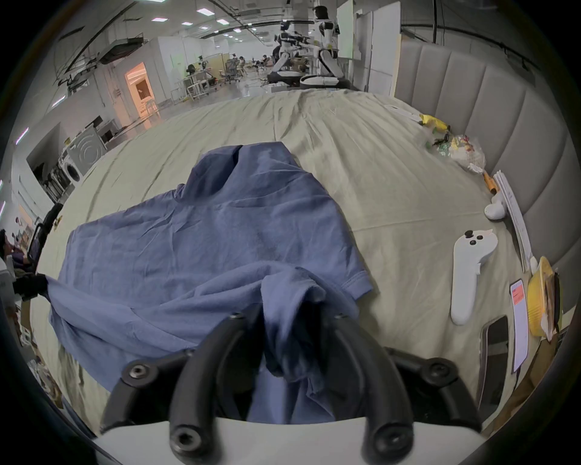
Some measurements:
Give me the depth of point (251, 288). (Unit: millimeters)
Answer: 120 mm.
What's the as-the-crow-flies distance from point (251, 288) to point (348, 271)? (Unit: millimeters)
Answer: 80 mm.
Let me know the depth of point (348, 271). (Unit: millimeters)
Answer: 137 mm.
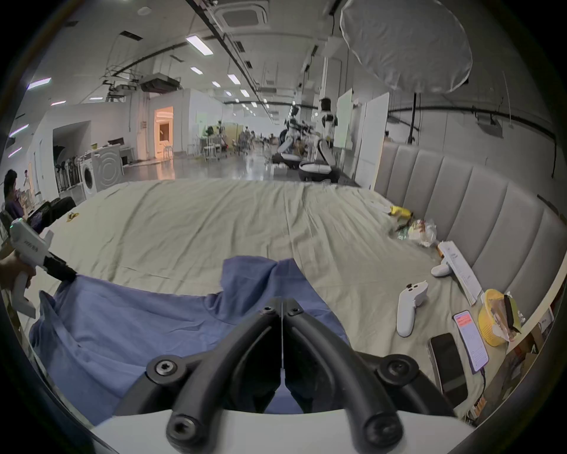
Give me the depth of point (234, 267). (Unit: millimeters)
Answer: 294 mm.
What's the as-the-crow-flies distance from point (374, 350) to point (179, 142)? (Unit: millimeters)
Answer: 7531 mm.
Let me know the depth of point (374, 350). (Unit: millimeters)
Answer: 186 mm.
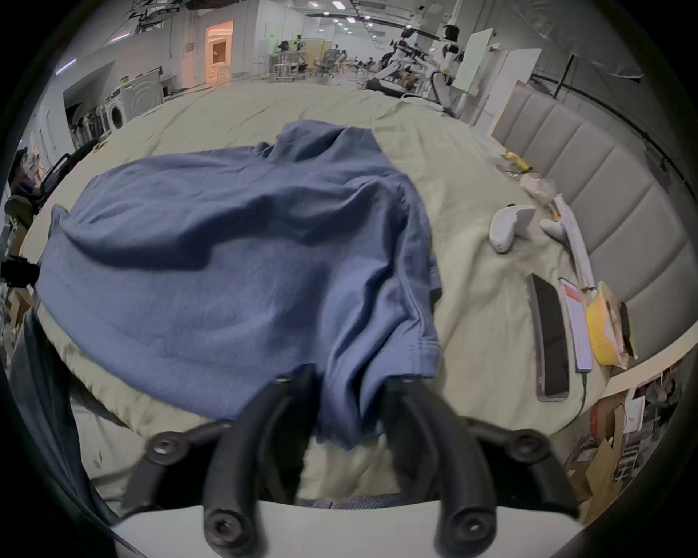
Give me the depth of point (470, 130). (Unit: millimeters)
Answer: 594 mm.
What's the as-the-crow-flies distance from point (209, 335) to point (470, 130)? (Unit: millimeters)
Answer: 986 mm.
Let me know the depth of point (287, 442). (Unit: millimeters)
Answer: 63 mm.
